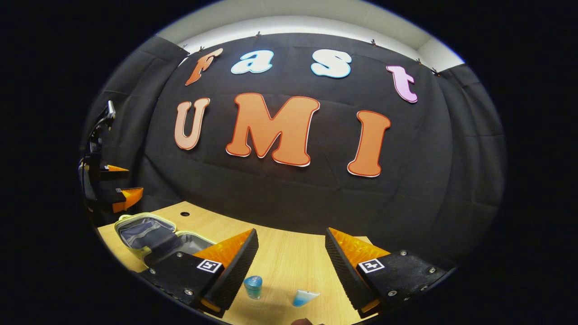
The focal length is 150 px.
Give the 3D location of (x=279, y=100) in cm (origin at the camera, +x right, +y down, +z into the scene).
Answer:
(-4.9, -30.1, 53.7)

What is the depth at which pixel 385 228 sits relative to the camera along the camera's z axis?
0.58m

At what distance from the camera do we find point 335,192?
0.57 metres

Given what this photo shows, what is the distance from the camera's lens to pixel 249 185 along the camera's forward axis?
60.9cm

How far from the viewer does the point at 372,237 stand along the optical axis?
1.975 feet

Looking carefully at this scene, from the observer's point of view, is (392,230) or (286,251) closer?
(286,251)

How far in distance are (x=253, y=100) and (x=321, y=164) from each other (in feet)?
1.36

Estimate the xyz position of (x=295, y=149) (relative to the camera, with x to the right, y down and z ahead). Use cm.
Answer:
(1.3, -7.2, 55.0)

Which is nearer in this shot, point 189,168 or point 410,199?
point 410,199

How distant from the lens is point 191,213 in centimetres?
60.2

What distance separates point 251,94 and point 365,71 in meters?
0.54

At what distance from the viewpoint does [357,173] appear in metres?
0.54

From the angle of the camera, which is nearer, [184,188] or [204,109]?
[204,109]

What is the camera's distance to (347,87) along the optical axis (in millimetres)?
497

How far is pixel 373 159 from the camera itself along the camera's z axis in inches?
20.80

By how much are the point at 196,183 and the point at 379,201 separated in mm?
906

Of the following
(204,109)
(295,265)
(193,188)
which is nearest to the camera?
(295,265)

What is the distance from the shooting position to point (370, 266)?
5.9cm

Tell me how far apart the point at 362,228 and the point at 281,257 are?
41.8 centimetres

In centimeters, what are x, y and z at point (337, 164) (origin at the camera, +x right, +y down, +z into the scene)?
(17.8, -0.8, 54.7)

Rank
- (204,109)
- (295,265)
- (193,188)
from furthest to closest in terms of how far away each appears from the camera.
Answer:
(193,188) → (204,109) → (295,265)

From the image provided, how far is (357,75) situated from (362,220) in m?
0.76

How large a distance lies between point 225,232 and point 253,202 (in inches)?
8.21
